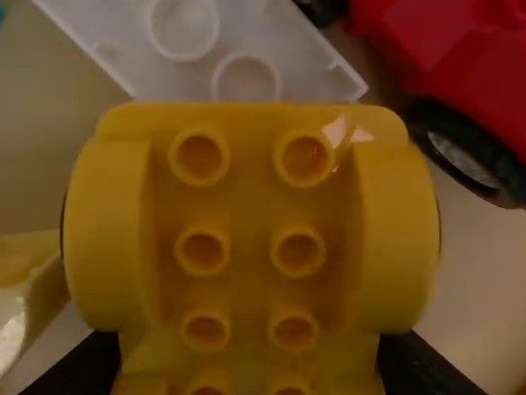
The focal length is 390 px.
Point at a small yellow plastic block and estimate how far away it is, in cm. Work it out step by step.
Location: (250, 243)
Endpoints: (65, 267), (435, 267)
Span in pixels = 435 - 65 = 370 px
Real span ≈ 5.9 cm
Distance = focal length × real span / span in pixels = 390 × 5.9 / 370 = 6.2 cm
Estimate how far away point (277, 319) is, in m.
0.068
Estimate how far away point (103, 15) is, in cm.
7.0
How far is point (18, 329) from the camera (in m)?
0.063
